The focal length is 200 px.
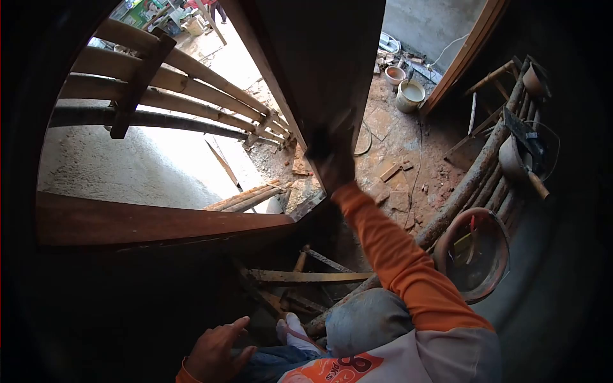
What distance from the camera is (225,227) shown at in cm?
54.7

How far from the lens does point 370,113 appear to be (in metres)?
2.150

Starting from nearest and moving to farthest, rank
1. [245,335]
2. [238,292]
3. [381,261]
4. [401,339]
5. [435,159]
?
[401,339] < [245,335] < [381,261] < [238,292] < [435,159]

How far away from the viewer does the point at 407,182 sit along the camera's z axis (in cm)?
201.0

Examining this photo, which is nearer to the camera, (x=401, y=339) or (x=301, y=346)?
(x=401, y=339)

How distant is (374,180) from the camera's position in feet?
6.759

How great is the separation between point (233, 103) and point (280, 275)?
743 millimetres

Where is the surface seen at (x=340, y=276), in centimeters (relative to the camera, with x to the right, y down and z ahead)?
(17.0, 43.2, 100.0)

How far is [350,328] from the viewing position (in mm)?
208

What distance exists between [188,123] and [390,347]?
0.794 m

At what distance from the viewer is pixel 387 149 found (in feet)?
6.866

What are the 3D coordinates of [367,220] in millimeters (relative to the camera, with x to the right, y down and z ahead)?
(109, 45, 358)

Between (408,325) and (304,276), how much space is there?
0.687 m

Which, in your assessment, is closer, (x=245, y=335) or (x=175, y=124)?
(x=245, y=335)

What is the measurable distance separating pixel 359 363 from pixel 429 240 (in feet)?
1.468

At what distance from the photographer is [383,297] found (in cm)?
24.2

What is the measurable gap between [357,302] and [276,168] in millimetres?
2116

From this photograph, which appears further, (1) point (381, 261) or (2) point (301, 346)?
(2) point (301, 346)

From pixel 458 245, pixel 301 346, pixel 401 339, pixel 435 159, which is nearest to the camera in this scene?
pixel 401 339

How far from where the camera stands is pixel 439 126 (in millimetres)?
2044

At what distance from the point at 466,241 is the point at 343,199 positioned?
356 millimetres

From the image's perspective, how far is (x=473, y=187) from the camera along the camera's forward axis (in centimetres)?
49.4

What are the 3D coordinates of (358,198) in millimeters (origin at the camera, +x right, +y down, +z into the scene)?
(94, 3, 367)
